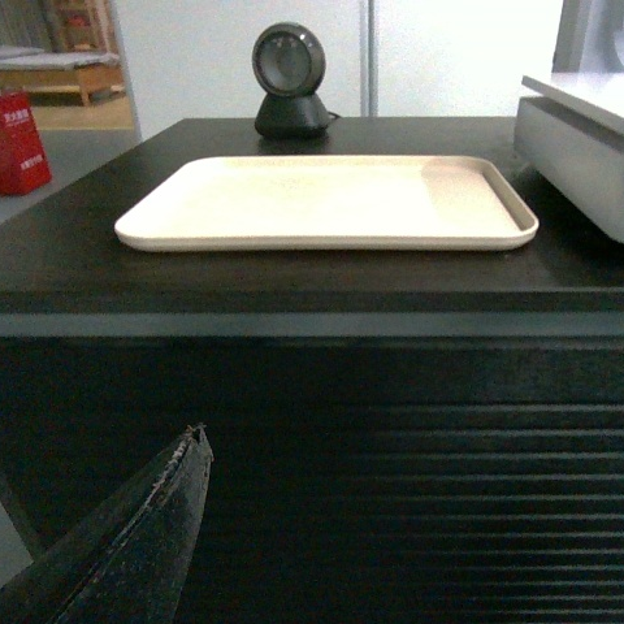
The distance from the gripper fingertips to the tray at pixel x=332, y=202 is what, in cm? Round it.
38 centimeters.
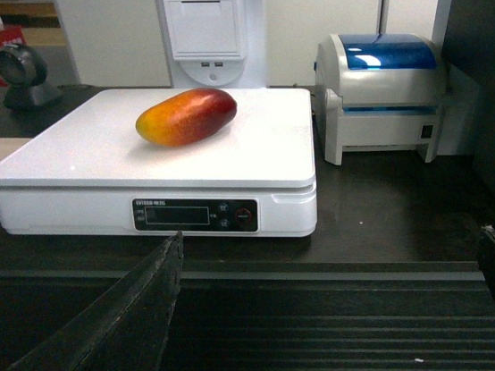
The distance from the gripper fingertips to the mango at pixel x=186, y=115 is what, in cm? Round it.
34 centimeters.
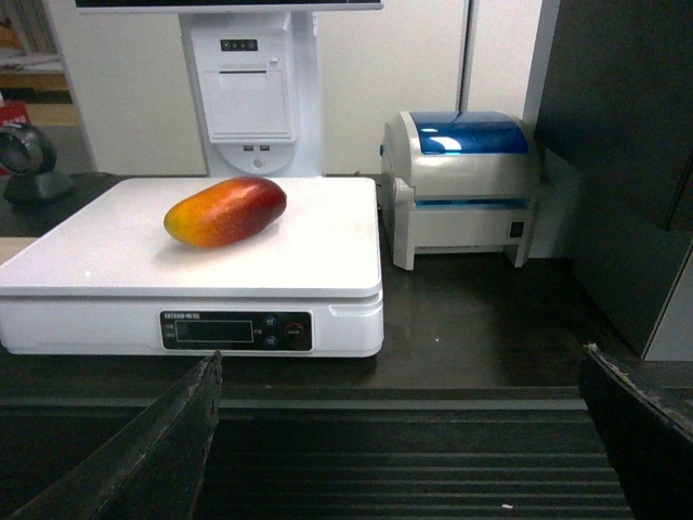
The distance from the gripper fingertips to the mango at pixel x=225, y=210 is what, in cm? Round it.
34 centimeters.
